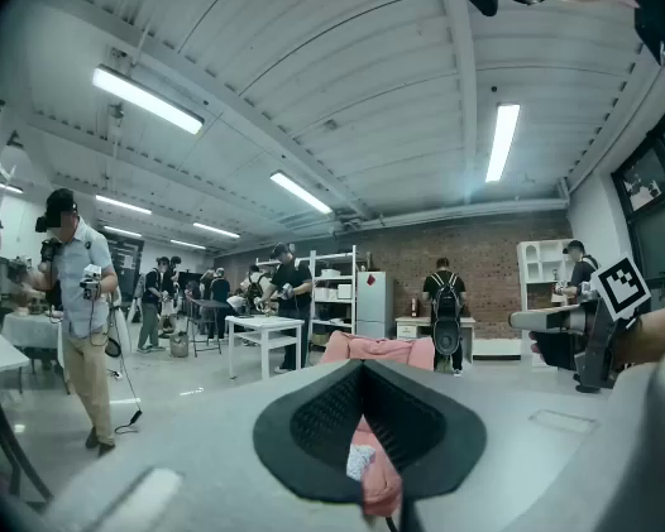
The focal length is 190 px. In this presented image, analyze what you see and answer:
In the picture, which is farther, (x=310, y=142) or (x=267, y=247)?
(x=267, y=247)

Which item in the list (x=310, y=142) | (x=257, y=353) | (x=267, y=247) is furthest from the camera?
(x=267, y=247)

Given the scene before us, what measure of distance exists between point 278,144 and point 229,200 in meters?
1.949

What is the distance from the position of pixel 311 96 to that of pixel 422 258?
296.9 centimetres

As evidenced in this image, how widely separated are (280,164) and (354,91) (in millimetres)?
1478

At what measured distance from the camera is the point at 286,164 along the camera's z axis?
8.179 feet

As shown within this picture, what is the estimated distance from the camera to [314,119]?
173.4 centimetres

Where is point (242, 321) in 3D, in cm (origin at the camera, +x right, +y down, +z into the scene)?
(-102.5, 62.0, 204.8)

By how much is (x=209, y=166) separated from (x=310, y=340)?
339.9 cm

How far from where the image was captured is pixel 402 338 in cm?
273.7

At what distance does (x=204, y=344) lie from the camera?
10.515ft

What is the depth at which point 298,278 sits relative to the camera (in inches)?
97.62

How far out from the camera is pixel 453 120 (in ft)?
4.757

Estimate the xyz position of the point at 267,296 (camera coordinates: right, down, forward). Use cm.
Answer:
(-87.7, 40.4, 252.7)

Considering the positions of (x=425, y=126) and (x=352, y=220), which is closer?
(x=425, y=126)

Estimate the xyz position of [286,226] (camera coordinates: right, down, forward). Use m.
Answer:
(-1.045, -0.878, 4.250)

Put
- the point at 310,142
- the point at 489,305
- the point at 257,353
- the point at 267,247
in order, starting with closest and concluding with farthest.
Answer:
the point at 310,142 < the point at 489,305 < the point at 257,353 < the point at 267,247

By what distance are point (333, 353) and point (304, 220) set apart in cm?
334.7

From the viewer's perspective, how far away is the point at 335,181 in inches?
109.63

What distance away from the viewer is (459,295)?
2129 mm

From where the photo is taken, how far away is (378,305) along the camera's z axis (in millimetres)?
2984

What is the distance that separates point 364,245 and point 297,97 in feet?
9.565

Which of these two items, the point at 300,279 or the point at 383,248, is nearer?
the point at 300,279
